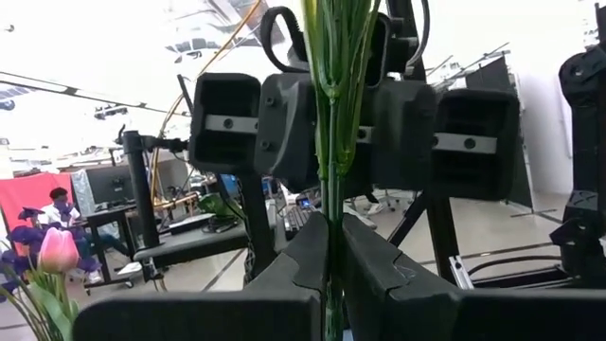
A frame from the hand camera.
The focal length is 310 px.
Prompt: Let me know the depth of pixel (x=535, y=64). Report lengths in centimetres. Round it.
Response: Maybe 333 centimetres.

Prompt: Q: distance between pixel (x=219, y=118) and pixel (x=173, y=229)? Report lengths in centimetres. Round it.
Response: Straight line: 112 centimetres.

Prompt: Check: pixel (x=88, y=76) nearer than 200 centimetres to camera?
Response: no

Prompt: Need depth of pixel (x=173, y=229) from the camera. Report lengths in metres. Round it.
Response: Estimated at 1.18 metres.

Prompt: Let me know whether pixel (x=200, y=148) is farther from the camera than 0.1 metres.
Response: yes

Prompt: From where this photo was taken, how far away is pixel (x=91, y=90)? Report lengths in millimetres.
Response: Approximately 3810 millimetres.

